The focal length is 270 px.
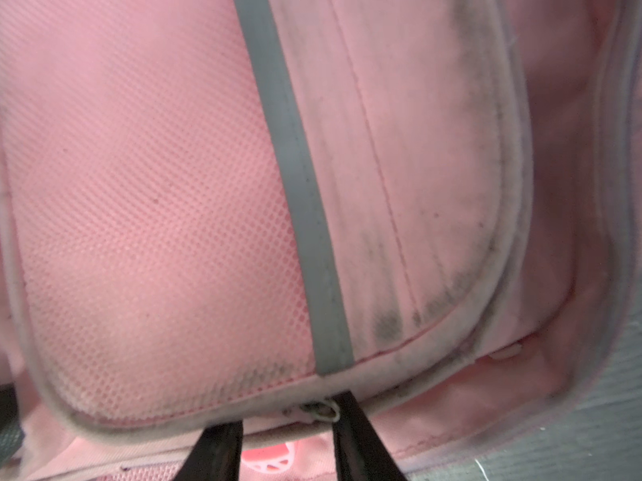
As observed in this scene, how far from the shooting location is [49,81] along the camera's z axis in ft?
0.267

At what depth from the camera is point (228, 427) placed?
7.0cm

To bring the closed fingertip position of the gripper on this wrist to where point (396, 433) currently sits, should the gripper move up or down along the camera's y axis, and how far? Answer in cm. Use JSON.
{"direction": "down", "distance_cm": 2.1}

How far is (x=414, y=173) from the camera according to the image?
0.080 meters

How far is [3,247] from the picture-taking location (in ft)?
0.253

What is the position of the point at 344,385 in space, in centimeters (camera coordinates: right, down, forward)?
(0.6, 3.8, 7.8)

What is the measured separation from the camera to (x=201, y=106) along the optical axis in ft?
0.248

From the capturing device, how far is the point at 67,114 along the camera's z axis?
80 millimetres

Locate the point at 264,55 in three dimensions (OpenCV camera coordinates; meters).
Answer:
(-0.016, -0.048, 0.074)

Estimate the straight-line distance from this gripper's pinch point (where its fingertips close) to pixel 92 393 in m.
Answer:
0.061

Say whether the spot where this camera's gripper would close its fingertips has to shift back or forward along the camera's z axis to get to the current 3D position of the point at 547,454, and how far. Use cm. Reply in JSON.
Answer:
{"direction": "forward", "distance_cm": 3.9}

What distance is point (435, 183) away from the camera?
8.2 cm

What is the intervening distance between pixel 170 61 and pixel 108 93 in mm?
23

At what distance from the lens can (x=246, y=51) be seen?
75mm

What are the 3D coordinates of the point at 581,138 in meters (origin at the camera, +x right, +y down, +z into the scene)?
(0.082, -0.031, 0.096)

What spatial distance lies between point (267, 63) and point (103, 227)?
66 mm

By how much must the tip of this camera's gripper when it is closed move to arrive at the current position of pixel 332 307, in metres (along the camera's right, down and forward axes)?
(0.014, -0.033, -0.018)

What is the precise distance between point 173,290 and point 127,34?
7.8 centimetres

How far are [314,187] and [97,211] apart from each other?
6.6cm

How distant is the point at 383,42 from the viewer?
0.257ft

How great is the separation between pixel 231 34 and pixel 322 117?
0.036 meters

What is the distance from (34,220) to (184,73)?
6.6cm
